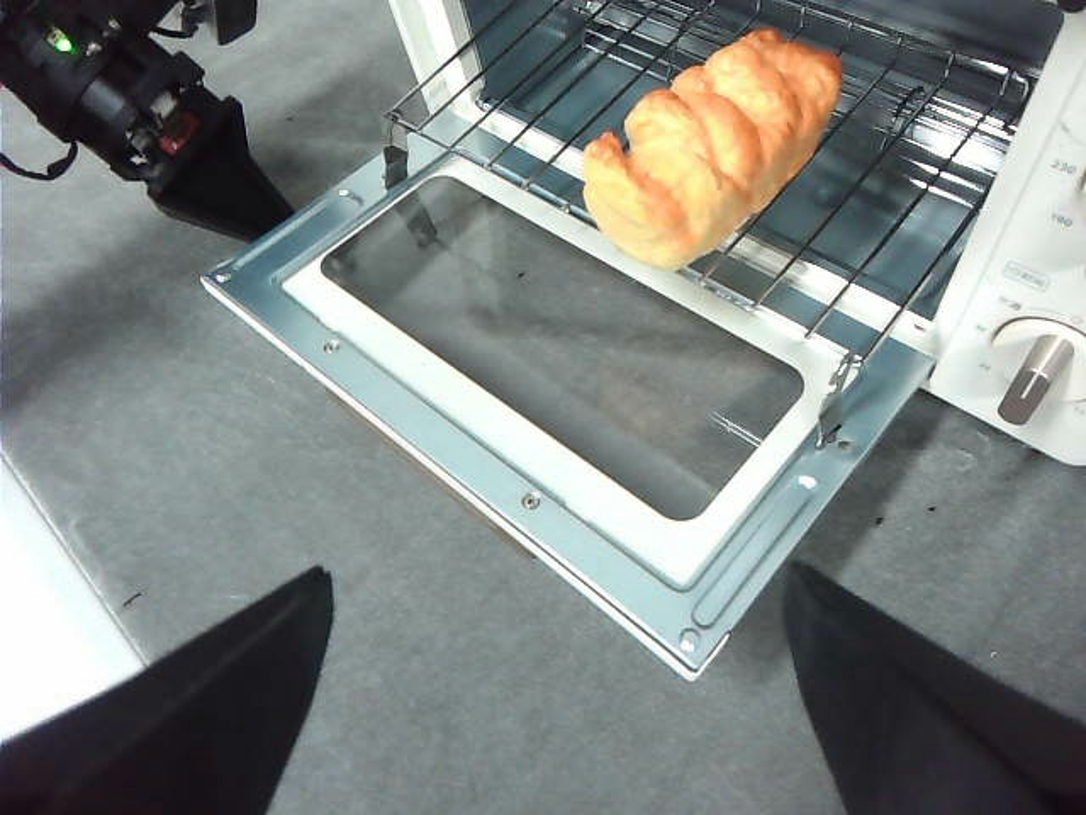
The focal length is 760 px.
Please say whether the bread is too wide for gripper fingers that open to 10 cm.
No.
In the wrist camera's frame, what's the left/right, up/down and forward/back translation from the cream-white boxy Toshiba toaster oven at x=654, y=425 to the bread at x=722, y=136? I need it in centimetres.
1.2 cm right, 10.3 cm up and 9.1 cm back.
